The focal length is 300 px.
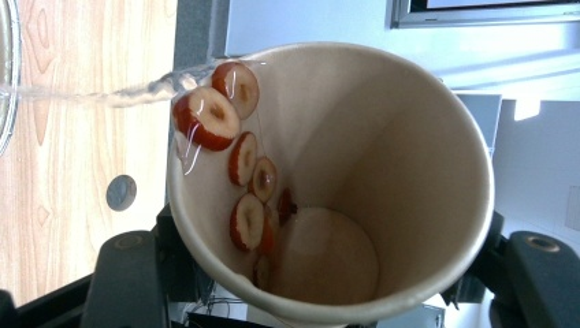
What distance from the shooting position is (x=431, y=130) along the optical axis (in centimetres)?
8.8

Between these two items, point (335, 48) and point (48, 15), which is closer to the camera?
point (335, 48)

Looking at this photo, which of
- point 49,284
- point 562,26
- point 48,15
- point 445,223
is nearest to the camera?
point 445,223

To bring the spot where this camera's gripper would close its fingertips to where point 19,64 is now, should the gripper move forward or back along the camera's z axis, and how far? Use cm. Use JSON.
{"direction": "forward", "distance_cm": 16.1}

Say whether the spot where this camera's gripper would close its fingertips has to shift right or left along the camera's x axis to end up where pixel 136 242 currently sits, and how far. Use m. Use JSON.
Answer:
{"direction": "left", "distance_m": 0.043}

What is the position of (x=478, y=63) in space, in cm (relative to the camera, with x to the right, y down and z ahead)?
(86.6, -46.1, 135.4)

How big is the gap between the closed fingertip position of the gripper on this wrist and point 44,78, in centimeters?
32.6

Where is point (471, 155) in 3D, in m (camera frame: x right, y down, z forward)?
(0.046, -0.002, 0.075)

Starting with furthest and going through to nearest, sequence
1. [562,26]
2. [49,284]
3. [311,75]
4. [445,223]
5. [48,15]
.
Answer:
1. [562,26]
2. [49,284]
3. [48,15]
4. [311,75]
5. [445,223]

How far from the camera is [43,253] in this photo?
31.0 centimetres

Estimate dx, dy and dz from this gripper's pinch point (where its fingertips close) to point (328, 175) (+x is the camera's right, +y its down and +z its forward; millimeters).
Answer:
(10, -1, 32)

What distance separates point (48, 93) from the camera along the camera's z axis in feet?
0.985

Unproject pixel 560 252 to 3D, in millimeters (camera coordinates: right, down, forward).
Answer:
(55, 18, 60)

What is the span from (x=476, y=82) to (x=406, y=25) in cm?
63.2

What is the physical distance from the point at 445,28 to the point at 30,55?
55.70 inches

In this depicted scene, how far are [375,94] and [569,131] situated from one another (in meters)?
2.485

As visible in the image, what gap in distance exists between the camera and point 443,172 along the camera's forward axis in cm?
8.4

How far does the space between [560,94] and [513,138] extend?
58.1 cm

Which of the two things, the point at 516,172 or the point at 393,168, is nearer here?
the point at 393,168

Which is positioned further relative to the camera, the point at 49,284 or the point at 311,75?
the point at 49,284

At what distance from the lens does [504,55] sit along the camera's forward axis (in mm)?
1306

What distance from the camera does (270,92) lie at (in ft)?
0.340

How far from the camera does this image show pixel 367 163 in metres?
0.125

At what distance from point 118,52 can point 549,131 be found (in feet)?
8.050

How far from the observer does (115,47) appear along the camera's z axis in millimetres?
367

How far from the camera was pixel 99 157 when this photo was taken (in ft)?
1.187
